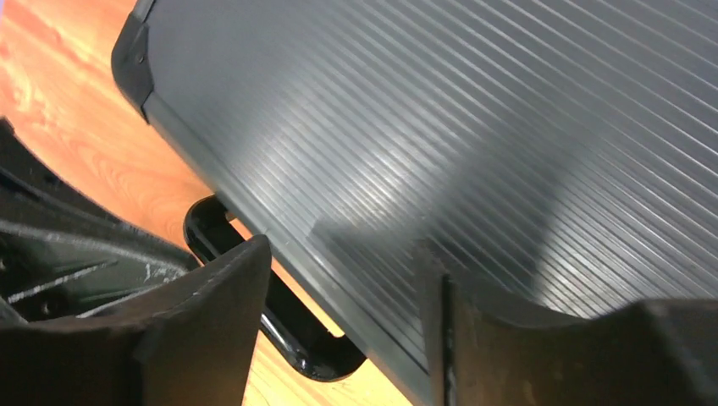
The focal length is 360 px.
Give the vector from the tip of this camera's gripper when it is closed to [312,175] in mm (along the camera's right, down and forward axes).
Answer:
(-14, -30, 19)

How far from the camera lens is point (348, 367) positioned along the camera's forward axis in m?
0.181

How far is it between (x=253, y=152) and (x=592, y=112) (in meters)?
0.144

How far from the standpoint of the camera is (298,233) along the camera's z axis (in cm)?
17.3

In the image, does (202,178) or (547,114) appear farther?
(202,178)

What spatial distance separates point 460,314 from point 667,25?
116 millimetres

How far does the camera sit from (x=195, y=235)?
7.92 inches

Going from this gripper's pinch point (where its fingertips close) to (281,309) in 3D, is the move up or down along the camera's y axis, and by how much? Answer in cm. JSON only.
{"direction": "down", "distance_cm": 3.7}

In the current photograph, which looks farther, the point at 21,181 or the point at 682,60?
the point at 21,181

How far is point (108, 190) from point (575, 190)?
0.414 metres

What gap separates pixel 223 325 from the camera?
4.04 inches

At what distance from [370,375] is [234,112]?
0.210 metres

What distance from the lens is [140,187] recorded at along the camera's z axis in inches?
13.95

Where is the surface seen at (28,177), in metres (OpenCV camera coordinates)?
(-0.152, -0.011, 0.168)

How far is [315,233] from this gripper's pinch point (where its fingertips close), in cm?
2.4

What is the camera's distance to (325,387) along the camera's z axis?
0.286 metres

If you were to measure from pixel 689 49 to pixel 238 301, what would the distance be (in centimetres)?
16.4

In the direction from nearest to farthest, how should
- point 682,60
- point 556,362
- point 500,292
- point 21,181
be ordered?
point 556,362
point 500,292
point 682,60
point 21,181

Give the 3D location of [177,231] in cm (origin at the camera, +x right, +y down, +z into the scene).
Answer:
(-16.6, 2.8, 33.8)

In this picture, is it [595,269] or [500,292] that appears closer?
[500,292]

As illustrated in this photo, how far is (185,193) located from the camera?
33.2 centimetres

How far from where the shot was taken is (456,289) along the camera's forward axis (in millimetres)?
91

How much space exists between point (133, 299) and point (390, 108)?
0.374 feet

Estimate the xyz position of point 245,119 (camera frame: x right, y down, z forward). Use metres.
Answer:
(-0.054, -0.040, 0.180)

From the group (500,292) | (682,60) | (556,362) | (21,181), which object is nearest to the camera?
(556,362)

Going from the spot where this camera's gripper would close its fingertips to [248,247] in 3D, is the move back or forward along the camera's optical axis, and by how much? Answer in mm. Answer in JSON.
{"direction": "back", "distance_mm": 20}

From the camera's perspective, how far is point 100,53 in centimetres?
36.6
